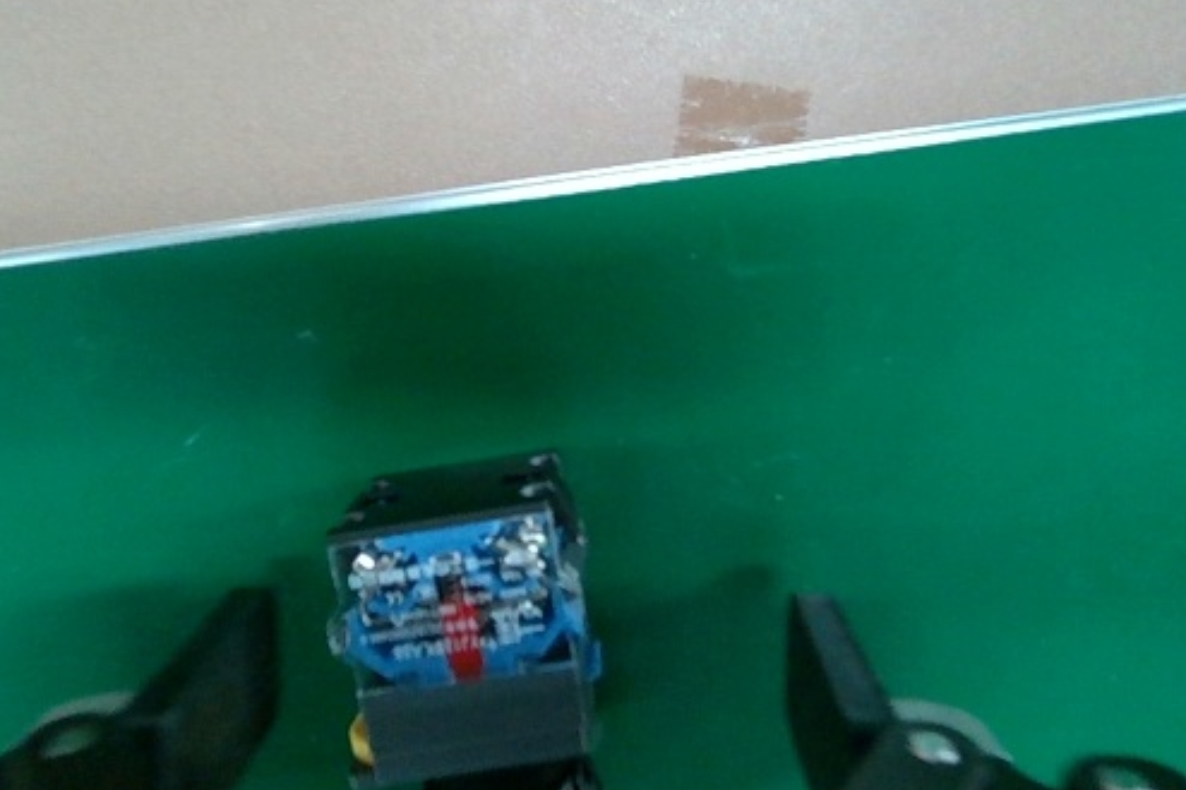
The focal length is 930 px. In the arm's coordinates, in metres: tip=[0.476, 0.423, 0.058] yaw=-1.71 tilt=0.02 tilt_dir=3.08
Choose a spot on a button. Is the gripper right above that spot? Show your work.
Button: pixel (464, 630)
Where the gripper would land: (540, 622)
Gap right in the image ≈ -0.008 m
Gap up in the image ≈ 0.020 m
Image right, in the arm's axes = (cos(yaw), sin(yaw)) = (cos(-1.71), sin(-1.71)) = (-0.139, -0.990)
Image up, in the arm's axes = (-sin(yaw), cos(yaw)) = (0.990, -0.139)
Move = gap right × image right + gap up × image up = -0.008 × (-0.139, -0.990) + 0.020 × (0.990, -0.139) = (0.021, 0.005) m
Target = tip + move = (0.476, 0.423) + (0.021, 0.005) = (0.497, 0.428) m
Distance to move = √(0.021² + 0.005²) = 0.022 m
Lined up (within 0.02 m)? 0.022 ≥ 0.02, so no
